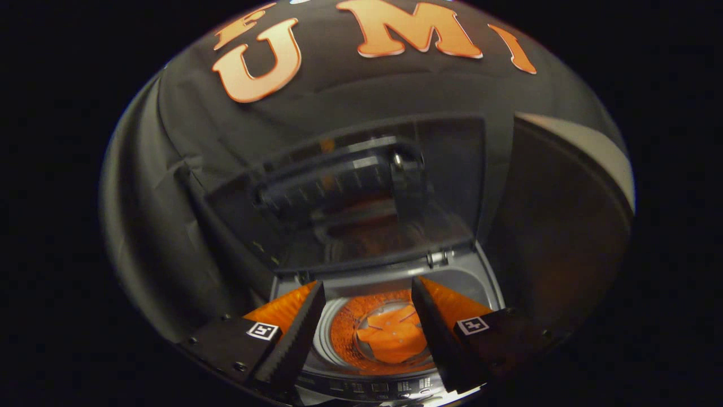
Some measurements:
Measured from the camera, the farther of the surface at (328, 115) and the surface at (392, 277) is the surface at (328, 115).
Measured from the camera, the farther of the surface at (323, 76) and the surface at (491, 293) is the surface at (323, 76).
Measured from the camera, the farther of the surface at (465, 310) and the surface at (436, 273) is the surface at (436, 273).
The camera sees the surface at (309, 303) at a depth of eleven centimetres.
